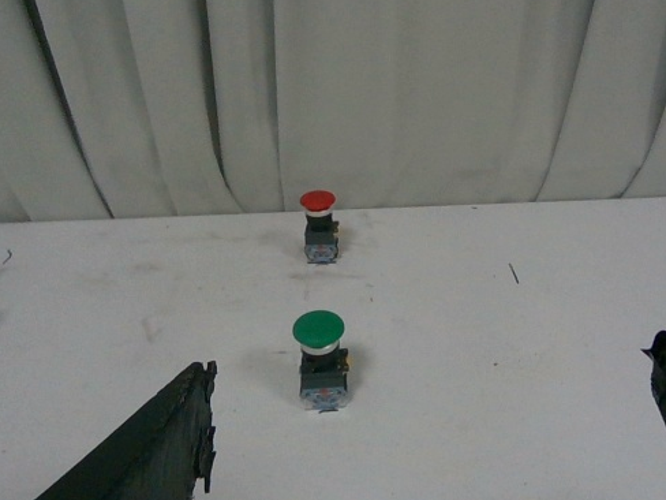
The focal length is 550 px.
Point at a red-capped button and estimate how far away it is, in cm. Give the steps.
Location: (315, 201)
Edges: (300, 200), (335, 200)
Apparent span = 335 − 300 = 35 px
Physical span ≈ 3.7 cm
Distance = focal length × physical span ÷ apparent span = 550 × 3.7 ÷ 35 = 58.1 cm
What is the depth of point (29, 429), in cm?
42.2
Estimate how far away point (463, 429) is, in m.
0.409
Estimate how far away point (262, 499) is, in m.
0.365
